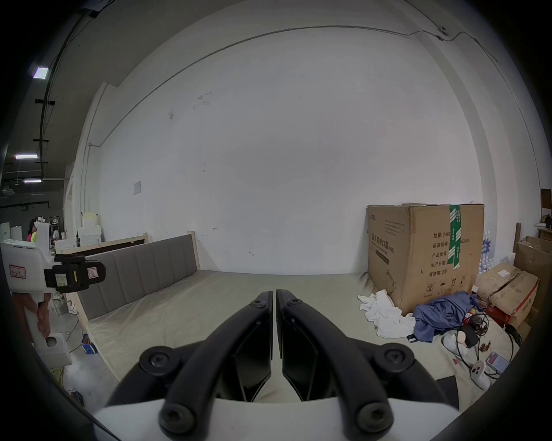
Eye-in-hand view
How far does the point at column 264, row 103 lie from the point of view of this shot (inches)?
About 47.1 inches
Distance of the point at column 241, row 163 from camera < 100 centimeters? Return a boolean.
False
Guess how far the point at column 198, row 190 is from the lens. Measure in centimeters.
About 142.2 centimeters
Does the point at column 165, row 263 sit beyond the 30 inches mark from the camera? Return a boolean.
True
